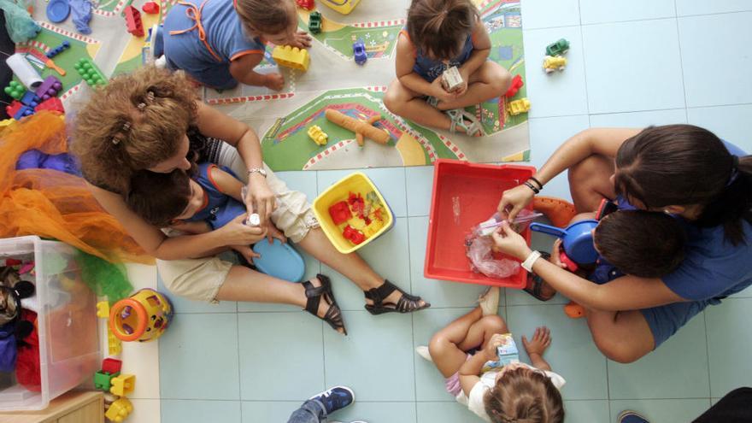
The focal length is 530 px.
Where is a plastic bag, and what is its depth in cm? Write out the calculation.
Pixel: (486, 243)
Edge pixels: (475, 271), (522, 210)
Size in pixels = sqrt((522 - 475)^2 + (271 - 210)^2) = 77 px
Physical size ≈ 25.8 cm
Depth = focal length * physical size / size in pixels = 530 * 25.8 / 77 = 177.6 cm
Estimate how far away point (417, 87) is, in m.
1.764
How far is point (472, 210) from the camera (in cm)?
189.9
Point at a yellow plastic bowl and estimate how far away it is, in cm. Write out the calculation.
Pixel: (341, 195)
Edge pixels: (334, 247), (362, 173)
Size in pixels = sqrt((362 - 334)^2 + (247 - 173)^2) = 79 px
Physical size ≈ 27.5 cm
Depth = focal length * physical size / size in pixels = 530 * 27.5 / 79 = 184.5 cm
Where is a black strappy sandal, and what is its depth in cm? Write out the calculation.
Pixel: (390, 307)
Edge pixels: (366, 297), (430, 305)
Size in pixels = sqrt((430 - 366)^2 + (305 - 297)^2) = 64 px
Physical size ≈ 22.6 cm
Depth = focal length * physical size / size in pixels = 530 * 22.6 / 64 = 187.2 cm
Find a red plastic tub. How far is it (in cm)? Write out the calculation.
Pixel: (472, 212)
Edge pixels: (453, 280), (478, 164)
Size in pixels = sqrt((478 - 453)^2 + (280 - 164)^2) = 119 px
Physical size ≈ 42.2 cm
Depth = focal length * physical size / size in pixels = 530 * 42.2 / 119 = 187.9 cm
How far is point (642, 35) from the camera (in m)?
1.891
